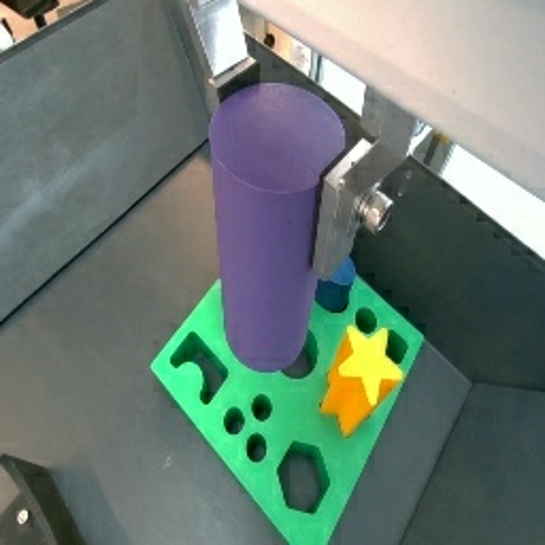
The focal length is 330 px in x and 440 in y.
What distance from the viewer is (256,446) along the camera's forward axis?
0.39 metres

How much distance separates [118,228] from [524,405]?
1.825 ft

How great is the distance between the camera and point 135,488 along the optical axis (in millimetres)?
372

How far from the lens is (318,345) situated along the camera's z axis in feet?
1.27

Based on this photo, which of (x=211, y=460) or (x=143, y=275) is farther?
(x=143, y=275)

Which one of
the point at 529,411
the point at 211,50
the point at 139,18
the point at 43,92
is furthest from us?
the point at 139,18

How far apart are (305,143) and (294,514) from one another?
0.29 meters

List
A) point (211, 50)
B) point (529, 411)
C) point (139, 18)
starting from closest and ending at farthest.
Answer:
point (211, 50), point (529, 411), point (139, 18)

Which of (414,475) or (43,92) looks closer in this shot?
(414,475)

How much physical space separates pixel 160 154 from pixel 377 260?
14.32 inches

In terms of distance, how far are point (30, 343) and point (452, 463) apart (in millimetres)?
533

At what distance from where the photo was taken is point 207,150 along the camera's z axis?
0.58 m

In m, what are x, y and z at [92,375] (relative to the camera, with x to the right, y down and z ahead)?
(-0.222, 0.099, 0.421)

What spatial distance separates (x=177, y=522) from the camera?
0.36 meters

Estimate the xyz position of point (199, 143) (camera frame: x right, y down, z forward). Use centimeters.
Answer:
(-11.7, -16.8, 57.6)

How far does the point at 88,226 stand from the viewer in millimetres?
491

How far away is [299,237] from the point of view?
5.10 inches

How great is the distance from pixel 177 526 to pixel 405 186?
0.39 meters

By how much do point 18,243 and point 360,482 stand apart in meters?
0.50

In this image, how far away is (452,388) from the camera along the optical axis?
16.60 inches

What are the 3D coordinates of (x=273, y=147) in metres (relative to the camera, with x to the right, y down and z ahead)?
(0.003, -0.035, 0.123)

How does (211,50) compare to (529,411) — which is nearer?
(211,50)

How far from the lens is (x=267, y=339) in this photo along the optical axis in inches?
6.86
